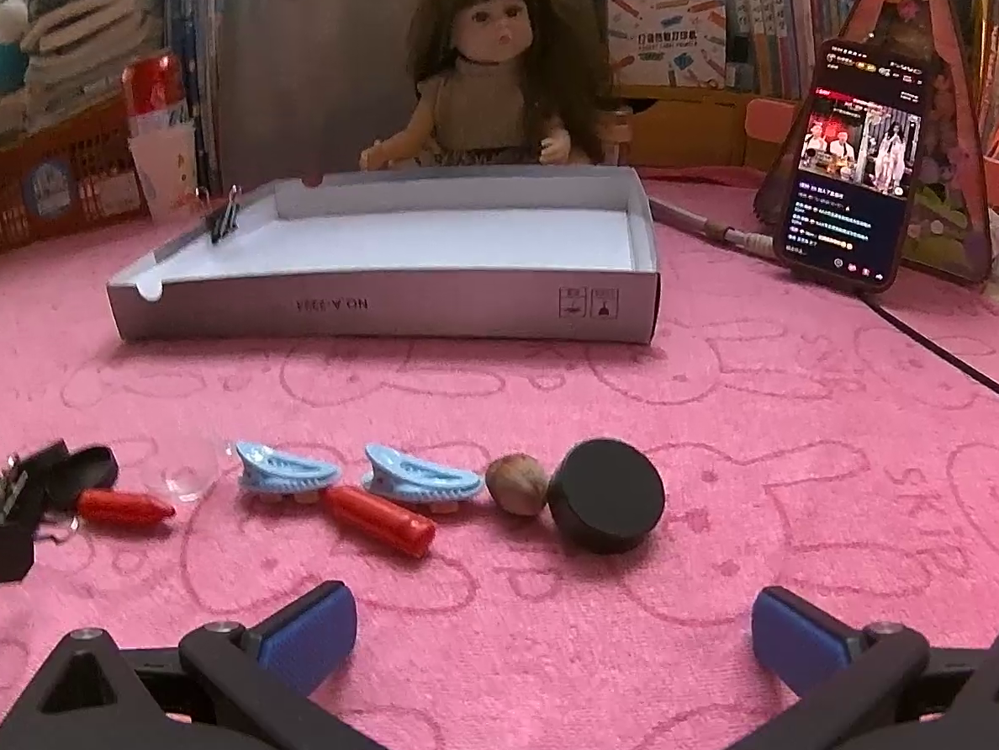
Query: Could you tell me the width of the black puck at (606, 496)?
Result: 3.3 centimeters
